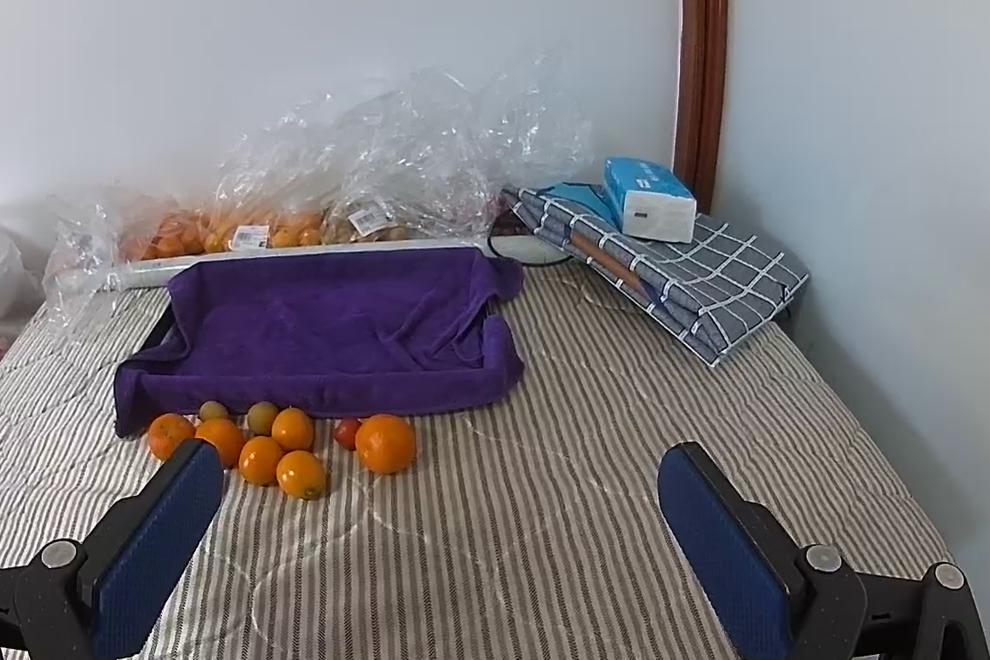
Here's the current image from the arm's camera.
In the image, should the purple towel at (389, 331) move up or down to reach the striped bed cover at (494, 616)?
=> Down
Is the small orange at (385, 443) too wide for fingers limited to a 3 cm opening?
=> Yes
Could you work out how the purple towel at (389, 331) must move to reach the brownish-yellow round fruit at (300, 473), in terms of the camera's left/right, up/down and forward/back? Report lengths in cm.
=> 4.8 cm to the left, 8.7 cm down, 15.1 cm back
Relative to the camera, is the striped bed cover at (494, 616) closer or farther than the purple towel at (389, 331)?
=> Closer
